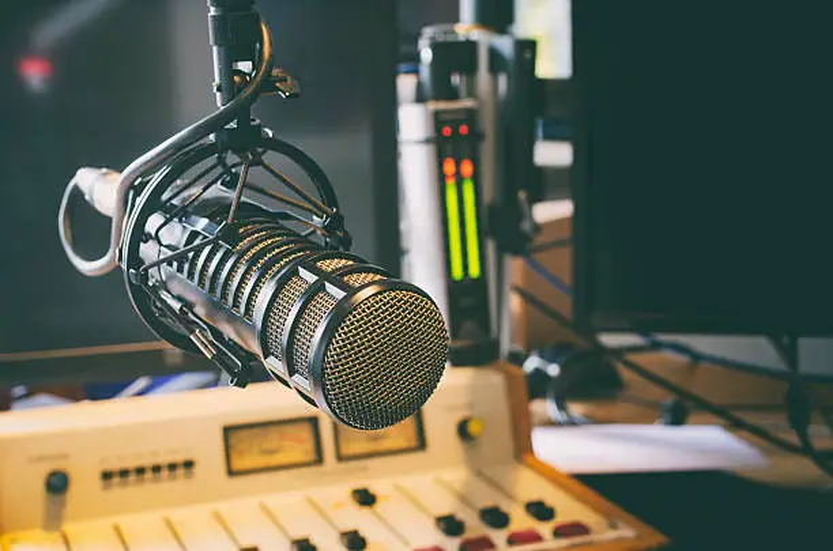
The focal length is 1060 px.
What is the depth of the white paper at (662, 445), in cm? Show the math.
Endpoints: (533, 448), (757, 449)
Real size ~ 29.5 cm
Apparent size = sqrt((757 - 533)**2 + (449 - 448)**2) = 224 px
Depth = focal length * real size / apparent size = 1060 * 29.5 / 224 = 139.6 cm
